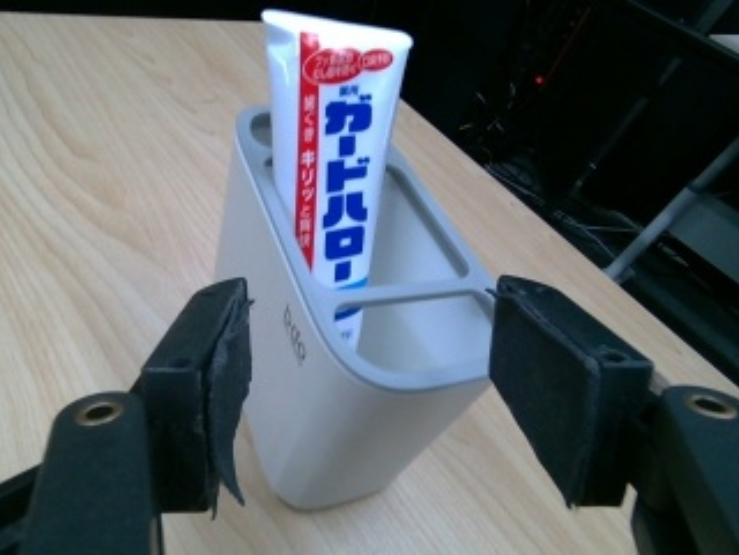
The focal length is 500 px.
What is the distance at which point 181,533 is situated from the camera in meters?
0.199

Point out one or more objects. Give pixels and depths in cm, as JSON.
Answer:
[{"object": "tube", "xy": [333, 139], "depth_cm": 17.7}, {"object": "holder", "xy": [352, 405], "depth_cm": 15.5}]

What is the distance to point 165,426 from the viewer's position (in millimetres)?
66

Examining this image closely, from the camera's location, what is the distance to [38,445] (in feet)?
0.660

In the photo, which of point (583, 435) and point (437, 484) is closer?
point (583, 435)

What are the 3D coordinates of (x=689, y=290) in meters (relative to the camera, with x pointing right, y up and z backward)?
(1.119, -0.045, -1.845)

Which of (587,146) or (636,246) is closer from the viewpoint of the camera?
(636,246)

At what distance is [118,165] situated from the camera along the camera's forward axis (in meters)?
0.335

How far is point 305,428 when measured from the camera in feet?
0.577

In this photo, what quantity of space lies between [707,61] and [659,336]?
69.3cm

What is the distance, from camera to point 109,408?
62 mm

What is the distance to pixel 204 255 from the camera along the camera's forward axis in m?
0.306

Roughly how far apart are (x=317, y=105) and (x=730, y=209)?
1594 mm

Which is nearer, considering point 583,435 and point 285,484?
point 583,435

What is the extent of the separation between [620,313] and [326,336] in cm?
34.2

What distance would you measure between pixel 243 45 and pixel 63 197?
30.9cm

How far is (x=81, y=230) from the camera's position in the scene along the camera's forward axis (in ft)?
0.939

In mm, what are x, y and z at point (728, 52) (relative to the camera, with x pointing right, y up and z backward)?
(576, 363, -850)
